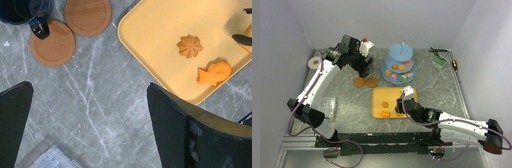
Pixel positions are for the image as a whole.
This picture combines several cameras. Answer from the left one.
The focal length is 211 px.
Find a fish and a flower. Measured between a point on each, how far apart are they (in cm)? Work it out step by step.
Fish: at (214, 73), depth ≈ 38.9 cm
Flower: at (189, 46), depth ≈ 39.3 cm
Offset across the image ≈ 6.8 cm
Depth offset = 39.3 - 38.9 = 0.4 cm
Total distance = sqrt(offset across the image^2 + depth offset^2) = sqrt(6.8^2 + 0.4^2) = 6.8 cm
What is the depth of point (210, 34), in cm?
39.4
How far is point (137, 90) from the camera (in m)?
0.421
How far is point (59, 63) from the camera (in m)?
0.415
